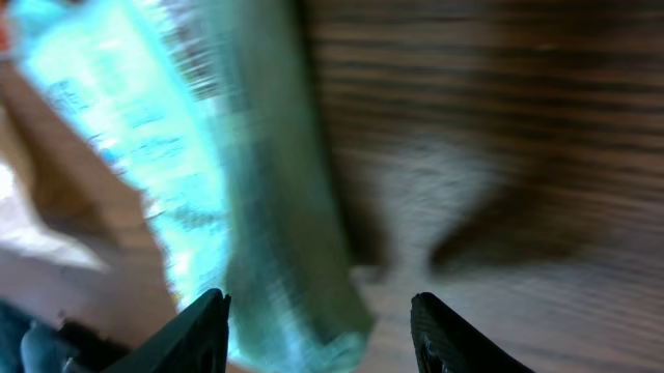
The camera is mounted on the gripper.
(1) Tell me the distance from the camera to the point at (277, 342).
A) 96 mm
B) 148 mm
Solution: A
(2) Figure out whether the point at (247, 298) or the point at (139, 273) is nearer the camera.
A) the point at (139, 273)
B) the point at (247, 298)
Solution: B
(3) How far off is the point at (227, 31) from whoever took this picture?
A) 47 mm
B) 69 mm
Solution: B
(4) From the camera, how far is the point at (413, 317)?
A) 61 mm
B) 39 mm
C) 25 mm
D) 96 mm
Solution: D
(5) Give me the depth of the point at (264, 281).
A) 44 mm
B) 191 mm
C) 92 mm
D) 21 mm
Solution: C
(6) Estimate the camera's range to the point at (332, 233).
A) 149 mm
B) 62 mm
C) 231 mm
D) 96 mm
Solution: D
